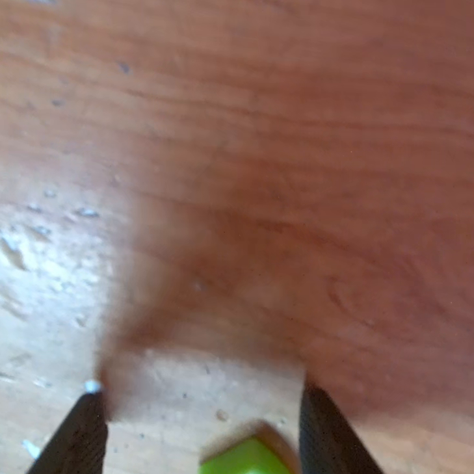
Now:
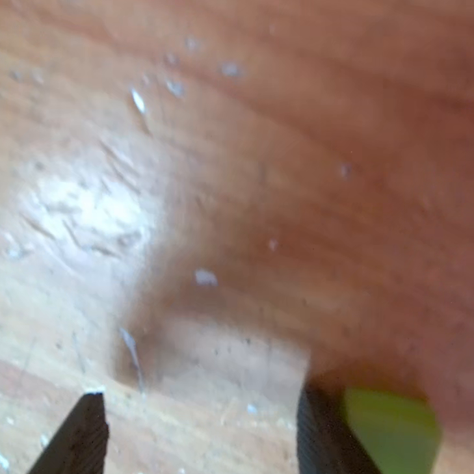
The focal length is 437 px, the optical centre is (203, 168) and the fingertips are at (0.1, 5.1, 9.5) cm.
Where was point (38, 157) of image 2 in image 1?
out of view
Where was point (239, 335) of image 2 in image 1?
[133, 432]
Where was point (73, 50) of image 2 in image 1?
out of view
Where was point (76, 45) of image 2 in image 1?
out of view
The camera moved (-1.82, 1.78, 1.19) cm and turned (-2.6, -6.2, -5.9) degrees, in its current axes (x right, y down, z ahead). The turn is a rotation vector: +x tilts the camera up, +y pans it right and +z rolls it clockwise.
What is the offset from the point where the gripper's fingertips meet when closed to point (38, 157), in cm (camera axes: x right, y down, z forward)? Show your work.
In image 1: out of view, so can't triangulate
Estimated depth ≈ 8.8 cm
Right of the camera = (x - centre x) × depth / focal length = (38 - 203) × 8.8 / 437 = -3.3 cm
Down from the camera = (y - centre y) × depth / focal length = (157 - 168) × 8.8 / 437 = -0.2 cm
From the fingertips = (right, down, depth) - fingertips = (-3.3, -0.2, 8.8) - (0.1, 5.1, 9.5) = (-3.4, -5.3, -0.7) cm
If I closed now, would that point be between the fingertips? no
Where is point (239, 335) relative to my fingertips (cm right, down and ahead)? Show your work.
In image 1: (133, 432)
Lens distortion: small
Corrected for the turn = (133, 432) rotated by (2.6, 6.2, 5.9) degrees = (157, 396)
Shift in x = 157 - 239 = -82 px
Pixels from centre = 157 - 203 = -46 px
Depth = (focal length × move right - pixels from centre × move ahead) / shift = (437 × (-1.82) - (-46) × 1.19) / (-82) = (-795.34 - (-54.74)) / (-82) = -740.6 / (-82) = 9.0 cm
Right of the camera ≈ 0.7 cm
Down from the camera ≈ 3.2 cm
From the fingertips = (right, down, depth) - fingertips = (0.7, 3.2, 9.0) - (0.1, 5.1, 9.5) = (0.6, -1.9, -0.5) cm
If I closed now, would that point be between the fingertips? no
